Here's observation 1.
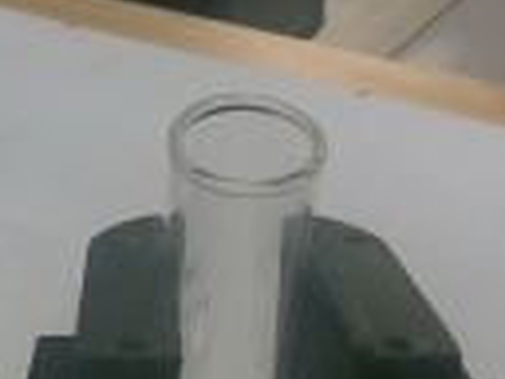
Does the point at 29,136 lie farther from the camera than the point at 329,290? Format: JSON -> {"answer": true}
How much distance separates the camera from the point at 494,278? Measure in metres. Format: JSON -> {"answer_m": 0.356}
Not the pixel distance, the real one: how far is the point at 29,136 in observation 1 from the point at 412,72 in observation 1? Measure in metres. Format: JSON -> {"answer_m": 0.258}
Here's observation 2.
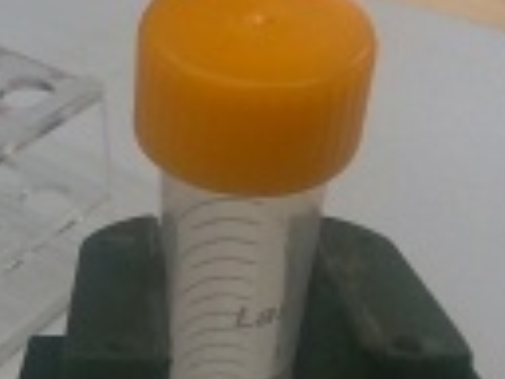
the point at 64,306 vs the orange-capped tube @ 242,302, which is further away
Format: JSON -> {"answer": "point at 64,306"}
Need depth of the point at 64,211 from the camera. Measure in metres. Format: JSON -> {"answer_m": 0.270}
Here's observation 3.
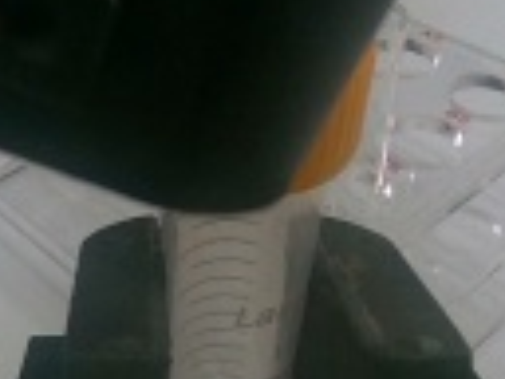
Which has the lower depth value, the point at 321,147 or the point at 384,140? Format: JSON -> {"answer": "point at 321,147"}
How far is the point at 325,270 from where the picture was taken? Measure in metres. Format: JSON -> {"answer_m": 0.089}
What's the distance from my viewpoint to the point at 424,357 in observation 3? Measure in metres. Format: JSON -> {"answer_m": 0.074}
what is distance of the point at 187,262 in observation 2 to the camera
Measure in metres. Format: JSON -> {"answer_m": 0.081}
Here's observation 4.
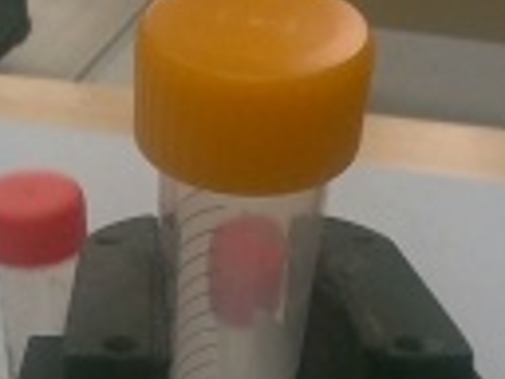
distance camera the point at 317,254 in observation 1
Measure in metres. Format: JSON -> {"answer_m": 0.095}
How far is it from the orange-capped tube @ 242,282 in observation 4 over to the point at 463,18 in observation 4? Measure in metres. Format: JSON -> {"answer_m": 1.535}
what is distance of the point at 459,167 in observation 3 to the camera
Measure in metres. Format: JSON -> {"answer_m": 0.180}
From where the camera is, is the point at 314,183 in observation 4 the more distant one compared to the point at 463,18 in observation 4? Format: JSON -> {"answer": false}
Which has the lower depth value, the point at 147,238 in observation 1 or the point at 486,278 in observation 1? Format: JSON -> {"answer": "point at 147,238 in observation 1"}
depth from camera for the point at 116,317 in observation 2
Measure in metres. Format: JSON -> {"answer_m": 0.079}
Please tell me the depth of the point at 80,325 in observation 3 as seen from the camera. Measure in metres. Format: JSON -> {"answer_m": 0.078}
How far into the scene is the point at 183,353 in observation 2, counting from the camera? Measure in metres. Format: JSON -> {"answer_m": 0.087}
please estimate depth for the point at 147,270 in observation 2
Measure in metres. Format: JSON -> {"answer_m": 0.088}
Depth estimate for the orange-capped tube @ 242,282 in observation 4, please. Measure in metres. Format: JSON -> {"answer_m": 0.079}
